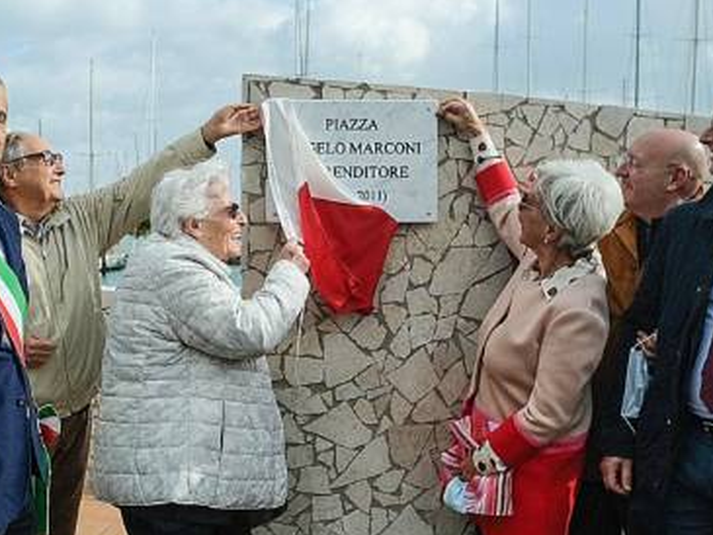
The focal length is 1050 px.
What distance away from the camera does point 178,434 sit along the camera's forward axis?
122 inches

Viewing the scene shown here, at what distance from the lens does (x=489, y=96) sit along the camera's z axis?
3802 millimetres

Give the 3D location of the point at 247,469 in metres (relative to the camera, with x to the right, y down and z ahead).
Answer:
(-0.33, 0.62, 3.17)

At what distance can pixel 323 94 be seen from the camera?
12.3ft

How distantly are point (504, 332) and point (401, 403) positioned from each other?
64 centimetres

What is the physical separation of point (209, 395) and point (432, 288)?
39.1 inches

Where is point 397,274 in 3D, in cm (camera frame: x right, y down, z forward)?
(14, 2, 376)

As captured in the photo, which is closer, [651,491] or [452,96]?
[651,491]

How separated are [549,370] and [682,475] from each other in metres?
0.47

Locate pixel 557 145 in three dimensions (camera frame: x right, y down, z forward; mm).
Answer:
(713, -435, 3834)

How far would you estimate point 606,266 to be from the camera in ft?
12.0

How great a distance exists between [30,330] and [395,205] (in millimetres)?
1392

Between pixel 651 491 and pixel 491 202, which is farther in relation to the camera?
pixel 491 202

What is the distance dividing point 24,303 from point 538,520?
1688 millimetres

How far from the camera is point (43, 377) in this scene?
148 inches

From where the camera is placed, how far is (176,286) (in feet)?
10.2

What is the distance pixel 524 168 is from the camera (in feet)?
12.5

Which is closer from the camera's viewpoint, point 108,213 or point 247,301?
point 247,301

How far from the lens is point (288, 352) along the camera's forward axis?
372 cm

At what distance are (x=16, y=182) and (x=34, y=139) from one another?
0.59 feet

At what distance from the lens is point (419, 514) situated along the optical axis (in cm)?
381
